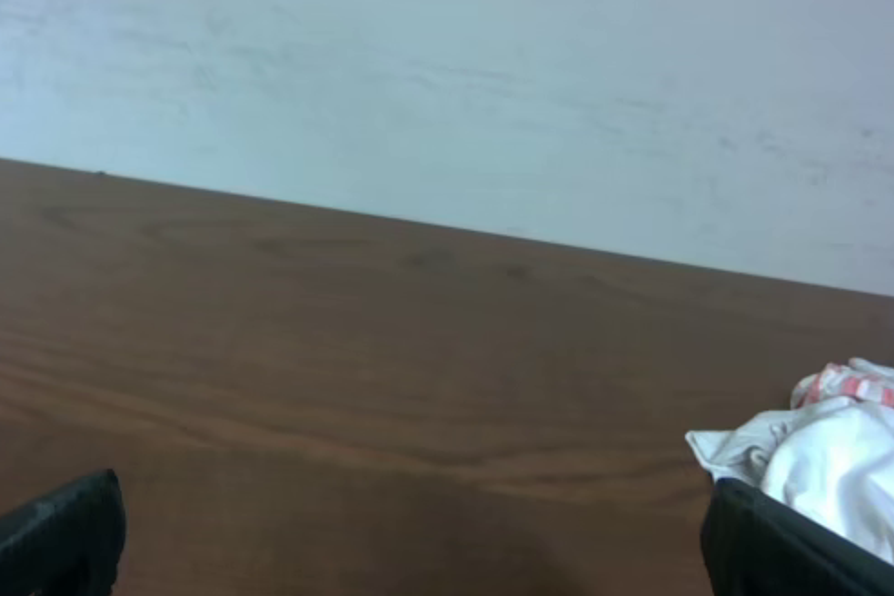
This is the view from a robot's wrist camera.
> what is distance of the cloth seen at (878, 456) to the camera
30.3cm.
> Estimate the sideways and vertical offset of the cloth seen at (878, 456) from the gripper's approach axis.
Right 24.0cm, then down 12.6cm.
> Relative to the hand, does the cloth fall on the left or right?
Right.
